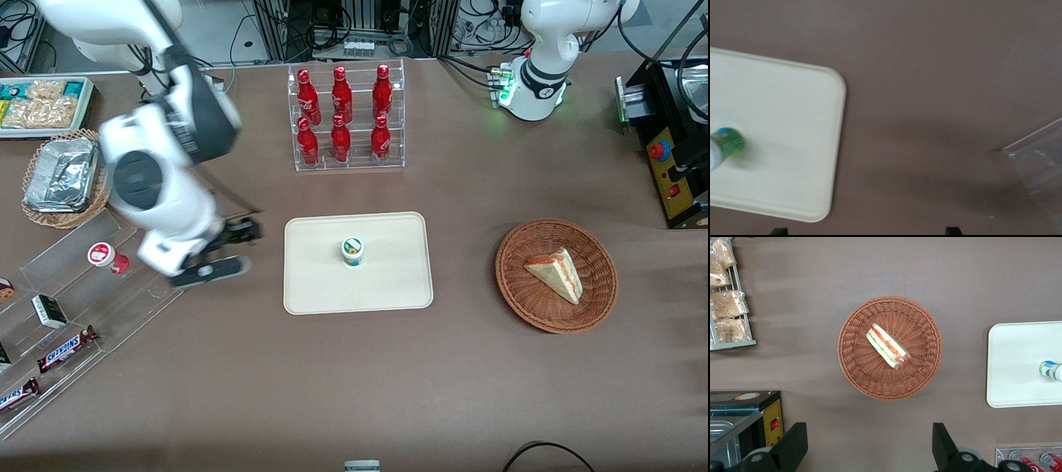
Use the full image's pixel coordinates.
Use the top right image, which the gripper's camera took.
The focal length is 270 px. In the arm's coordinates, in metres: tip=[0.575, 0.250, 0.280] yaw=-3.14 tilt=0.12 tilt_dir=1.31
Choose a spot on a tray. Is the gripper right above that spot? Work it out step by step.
Tray: at (792, 109)
Going straight down, the gripper lands at: (885, 128)
Offset right in the image ≈ -0.149 m
Offset up in the image ≈ 0.033 m
Image right, in the arm's axes = (cos(yaw), sin(yaw)) = (cos(-3.14), sin(-3.14)) = (-1.000, -0.002)
Image up, in the arm's axes = (-sin(yaw), cos(yaw)) = (0.002, -1.000)
Move = offset right × image right + offset up × image up = -0.149 × (-1.000, -0.002) + 0.033 × (0.002, -1.000) = (0.149, -0.033) m
Target = tip + move = (0.575, 0.250) + (0.149, -0.033) = (0.724, 0.217) m
Distance to move = √(0.149² + (-0.033)²) = 0.153 m
Lined up (within 0.02 m)? 0.153 ≥ 0.02, so no
